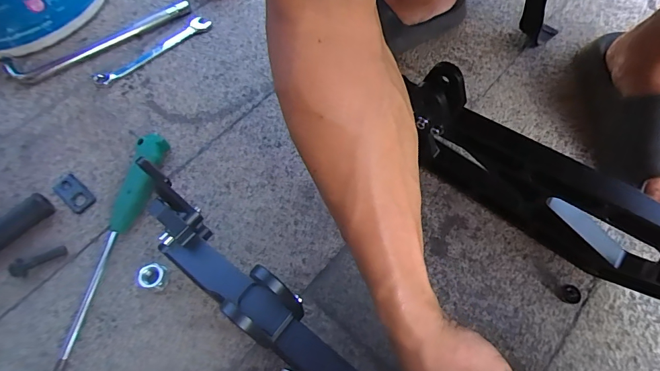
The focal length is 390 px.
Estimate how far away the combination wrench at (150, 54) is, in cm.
53.9
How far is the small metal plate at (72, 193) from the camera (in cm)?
43.5
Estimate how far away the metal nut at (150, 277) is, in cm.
38.4
